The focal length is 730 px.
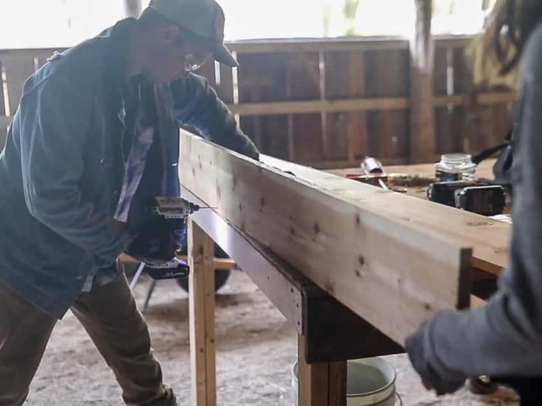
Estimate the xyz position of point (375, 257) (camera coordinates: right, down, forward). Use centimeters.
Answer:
(16, 8, 112)

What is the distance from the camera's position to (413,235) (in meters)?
1.00

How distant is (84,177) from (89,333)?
0.63 meters

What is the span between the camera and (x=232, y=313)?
156 inches

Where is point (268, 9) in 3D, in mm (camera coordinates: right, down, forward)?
(-19, -1432, 5410)

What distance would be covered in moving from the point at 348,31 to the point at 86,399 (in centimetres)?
355

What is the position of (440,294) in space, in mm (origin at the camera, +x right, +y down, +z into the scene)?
(220, 118, 956)

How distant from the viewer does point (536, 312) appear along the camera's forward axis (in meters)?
0.77

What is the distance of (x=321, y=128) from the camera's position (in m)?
5.20

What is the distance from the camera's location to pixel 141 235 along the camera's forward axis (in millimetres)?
2135

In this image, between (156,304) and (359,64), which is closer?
(156,304)

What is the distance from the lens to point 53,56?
1979mm

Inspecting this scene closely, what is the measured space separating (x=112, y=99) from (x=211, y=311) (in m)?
0.88

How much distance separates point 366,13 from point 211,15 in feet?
12.5

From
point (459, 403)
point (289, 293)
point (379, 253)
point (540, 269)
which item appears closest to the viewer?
point (540, 269)

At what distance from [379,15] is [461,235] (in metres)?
4.34

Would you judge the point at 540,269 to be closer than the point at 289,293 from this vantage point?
Yes

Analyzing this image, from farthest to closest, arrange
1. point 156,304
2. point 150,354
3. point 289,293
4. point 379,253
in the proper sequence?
point 156,304 > point 150,354 > point 289,293 > point 379,253

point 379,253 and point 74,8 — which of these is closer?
point 379,253

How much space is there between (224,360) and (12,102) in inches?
99.4

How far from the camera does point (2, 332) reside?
81.1 inches

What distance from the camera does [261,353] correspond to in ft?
11.2

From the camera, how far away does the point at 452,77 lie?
213 inches
